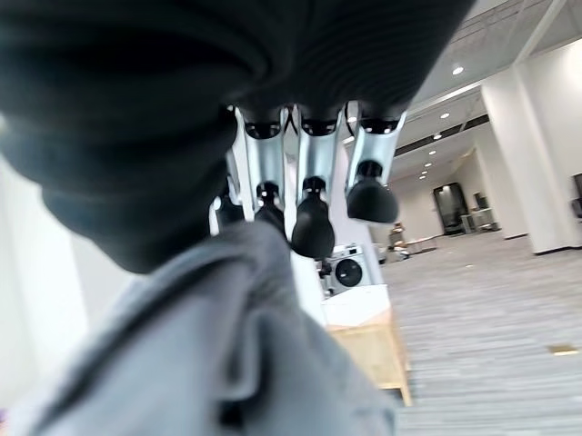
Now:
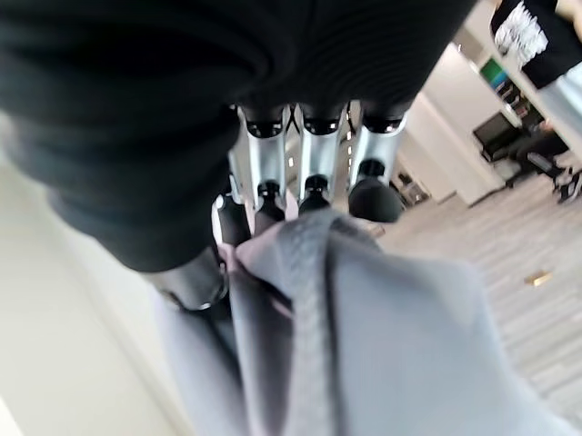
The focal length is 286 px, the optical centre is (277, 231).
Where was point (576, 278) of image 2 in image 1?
out of view
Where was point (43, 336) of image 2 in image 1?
hidden
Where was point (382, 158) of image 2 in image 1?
moved
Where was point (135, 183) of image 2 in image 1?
on the gripper
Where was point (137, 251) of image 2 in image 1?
on the gripper
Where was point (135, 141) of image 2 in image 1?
on the gripper
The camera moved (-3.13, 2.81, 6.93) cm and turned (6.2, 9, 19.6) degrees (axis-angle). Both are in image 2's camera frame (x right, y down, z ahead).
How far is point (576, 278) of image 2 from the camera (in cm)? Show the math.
In image 1: out of view, so can't triangulate
Estimated depth ≈ 116.9 cm
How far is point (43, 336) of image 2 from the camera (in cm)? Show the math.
In image 1: hidden, so can't triangulate
Estimated depth ≈ 141.7 cm
